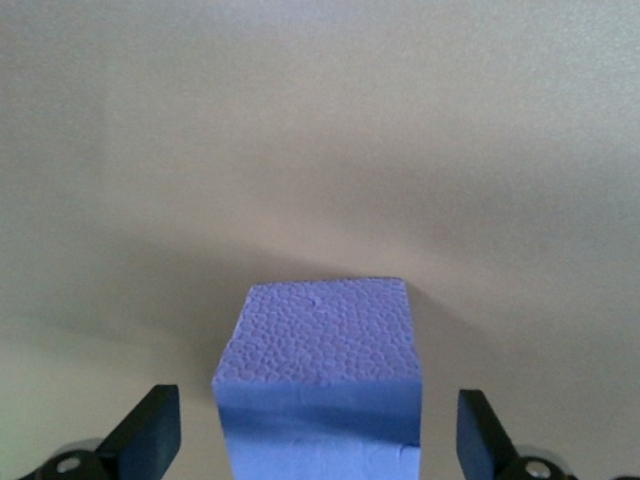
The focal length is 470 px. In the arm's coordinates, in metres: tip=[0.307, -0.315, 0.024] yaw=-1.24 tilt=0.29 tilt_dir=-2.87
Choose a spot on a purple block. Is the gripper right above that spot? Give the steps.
Purple block: at (322, 394)
Where the gripper would land: (319, 412)
Offset right in the picture ≈ 0.003 m
Offset up in the picture ≈ 0.027 m
Picture right, in the arm's axes = (cos(yaw), sin(yaw)) = (cos(-1.24), sin(-1.24)) = (0.325, -0.946)
Picture up, in the arm's axes = (-sin(yaw), cos(yaw)) = (0.946, 0.325)
Move = offset right * picture right + offset up * picture up = 0.003 * (0.325, -0.946) + 0.027 * (0.946, 0.325) = (0.027, 0.006) m
Goal = tip + move = (0.307, -0.315) + (0.027, 0.006) = (0.334, -0.309) m
Length of the move = sqrt(0.027^2 + 0.006^2) = 0.028 m
Lined up (within 0.02 m)? 0.028 >= 0.02, so no
